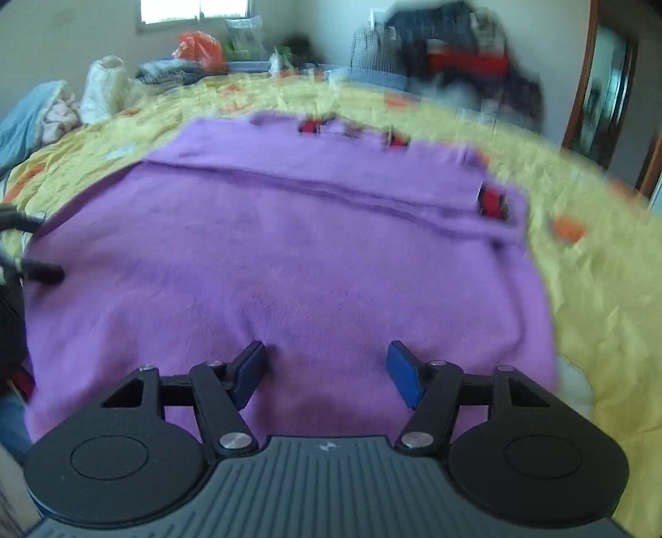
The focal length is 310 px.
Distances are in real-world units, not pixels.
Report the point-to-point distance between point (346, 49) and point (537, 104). 175.1 cm
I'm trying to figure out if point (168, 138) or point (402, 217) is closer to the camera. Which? point (402, 217)
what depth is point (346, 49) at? 229.3 cm
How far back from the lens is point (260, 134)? 38.8 cm
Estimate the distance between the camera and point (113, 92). 58.7 cm
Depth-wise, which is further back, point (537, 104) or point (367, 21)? point (367, 21)
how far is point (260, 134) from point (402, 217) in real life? 25.7 cm
